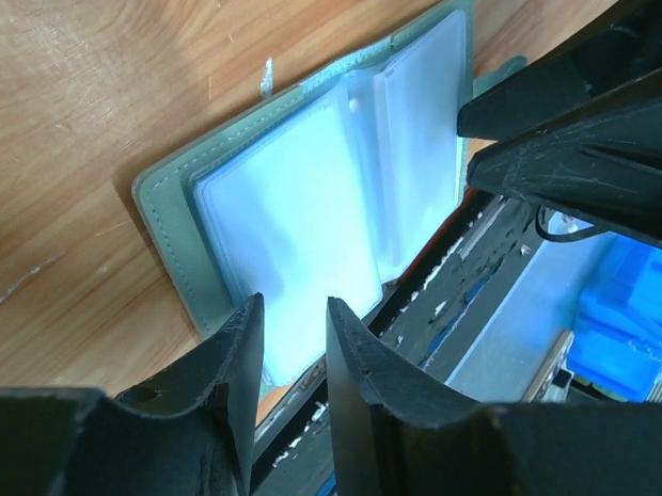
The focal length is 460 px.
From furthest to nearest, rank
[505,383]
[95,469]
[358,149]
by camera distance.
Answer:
[505,383] → [358,149] → [95,469]

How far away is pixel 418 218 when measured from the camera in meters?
0.206

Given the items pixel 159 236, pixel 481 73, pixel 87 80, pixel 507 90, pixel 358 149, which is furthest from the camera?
pixel 481 73

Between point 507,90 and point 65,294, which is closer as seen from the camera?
point 65,294

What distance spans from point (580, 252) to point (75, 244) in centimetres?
56.8

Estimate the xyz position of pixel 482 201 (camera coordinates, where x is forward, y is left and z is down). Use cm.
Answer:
(29.1, -9.2, -2.9)

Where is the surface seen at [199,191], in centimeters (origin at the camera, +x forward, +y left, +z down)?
(12.0, 3.5, -1.5)

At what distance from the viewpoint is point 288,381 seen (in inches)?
7.12

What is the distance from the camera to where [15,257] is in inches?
3.78

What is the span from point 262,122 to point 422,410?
0.094 m

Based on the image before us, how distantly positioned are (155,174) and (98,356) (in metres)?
0.053

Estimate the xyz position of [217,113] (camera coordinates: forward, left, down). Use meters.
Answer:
(0.122, 0.031, -0.036)

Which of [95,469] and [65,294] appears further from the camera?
[65,294]

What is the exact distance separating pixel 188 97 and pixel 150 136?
1.4cm

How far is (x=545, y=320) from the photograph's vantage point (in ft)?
1.776

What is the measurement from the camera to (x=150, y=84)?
10.6cm

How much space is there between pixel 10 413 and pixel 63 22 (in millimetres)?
86

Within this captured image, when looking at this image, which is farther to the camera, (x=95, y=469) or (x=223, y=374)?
(x=223, y=374)

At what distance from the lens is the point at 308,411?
225 mm

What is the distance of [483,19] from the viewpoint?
0.207m

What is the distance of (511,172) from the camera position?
6.46 inches

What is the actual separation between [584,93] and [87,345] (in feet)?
0.665

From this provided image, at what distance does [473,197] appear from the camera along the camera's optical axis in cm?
28.8
